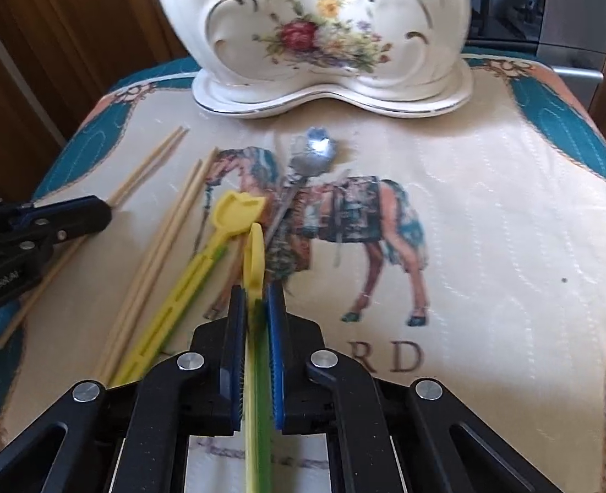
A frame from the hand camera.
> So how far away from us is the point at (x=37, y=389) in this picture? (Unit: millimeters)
127 millimetres.
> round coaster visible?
No.
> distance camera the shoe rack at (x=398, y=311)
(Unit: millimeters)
Not in this picture.
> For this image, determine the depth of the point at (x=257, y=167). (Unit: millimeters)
186 millimetres.
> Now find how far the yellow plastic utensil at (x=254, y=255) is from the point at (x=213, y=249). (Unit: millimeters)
24 millimetres.
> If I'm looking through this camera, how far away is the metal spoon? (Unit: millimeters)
183 millimetres.
